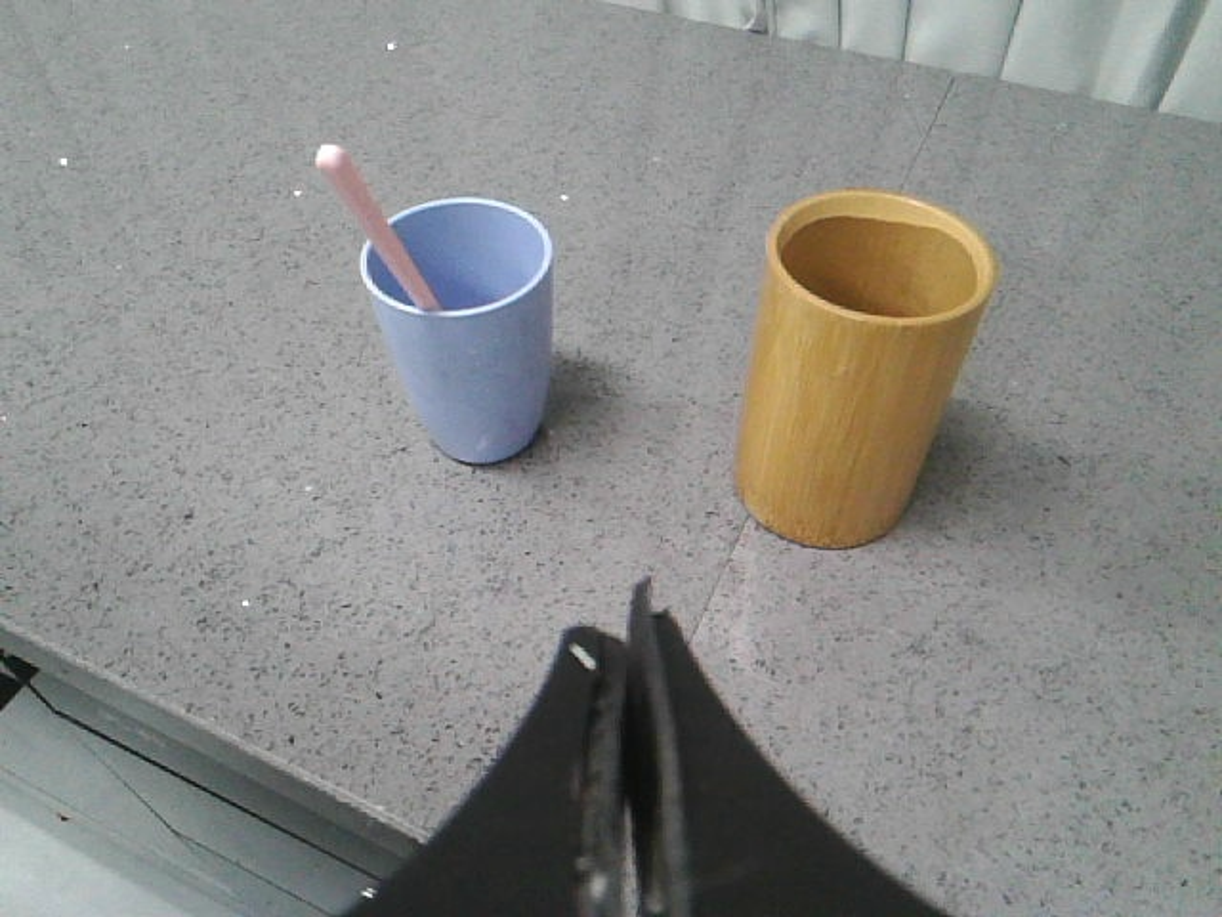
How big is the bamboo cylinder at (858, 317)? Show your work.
True span ≈ 14.8 cm
Edges: (773, 530), (906, 198)
Apparent span = sqrt((906 - 773)^2 + (530 - 198)^2) = 358 px
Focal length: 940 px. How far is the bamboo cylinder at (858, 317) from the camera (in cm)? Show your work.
Depth = focal length * true span / apparent span = 940 * 14.8 / 358 = 38.9 cm
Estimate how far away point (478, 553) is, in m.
0.416
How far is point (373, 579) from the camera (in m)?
0.408
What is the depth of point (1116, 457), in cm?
45.1
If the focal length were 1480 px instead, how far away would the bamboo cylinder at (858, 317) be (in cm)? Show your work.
Depth = focal length * true span / apparent span = 1480 * 14.8 / 358 = 61.2 cm
